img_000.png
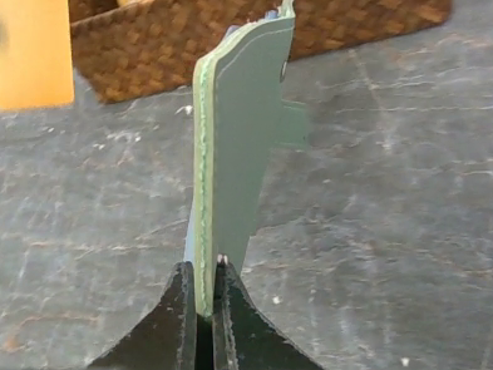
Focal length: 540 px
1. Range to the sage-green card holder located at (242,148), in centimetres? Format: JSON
{"estimate_cm": 13.6}
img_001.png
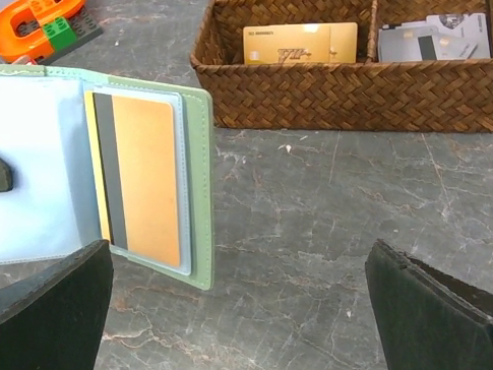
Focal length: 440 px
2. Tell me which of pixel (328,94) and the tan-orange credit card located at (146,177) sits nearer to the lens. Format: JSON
{"estimate": "tan-orange credit card located at (146,177)"}
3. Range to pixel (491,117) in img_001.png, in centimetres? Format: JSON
{"estimate_cm": 35.4}
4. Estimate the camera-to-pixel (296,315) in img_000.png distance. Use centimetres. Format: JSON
{"estimate_cm": 28.4}
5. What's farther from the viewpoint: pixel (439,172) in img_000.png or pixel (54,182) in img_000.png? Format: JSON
{"estimate": "pixel (54,182) in img_000.png"}
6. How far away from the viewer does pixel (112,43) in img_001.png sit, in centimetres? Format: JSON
{"estimate_cm": 55.2}
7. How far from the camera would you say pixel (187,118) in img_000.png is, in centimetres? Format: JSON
{"estimate_cm": 38.1}
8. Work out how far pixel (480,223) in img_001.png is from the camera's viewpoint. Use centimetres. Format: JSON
{"estimate_cm": 32.7}
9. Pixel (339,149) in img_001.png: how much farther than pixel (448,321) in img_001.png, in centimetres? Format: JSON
{"estimate_cm": 30.2}
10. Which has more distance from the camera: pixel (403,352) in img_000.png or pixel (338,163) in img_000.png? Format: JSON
{"estimate": "pixel (338,163) in img_000.png"}
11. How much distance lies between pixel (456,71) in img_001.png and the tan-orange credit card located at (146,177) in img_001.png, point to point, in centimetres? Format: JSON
{"estimate_cm": 24.2}
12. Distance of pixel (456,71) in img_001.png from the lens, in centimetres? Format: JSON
{"estimate_cm": 32.1}
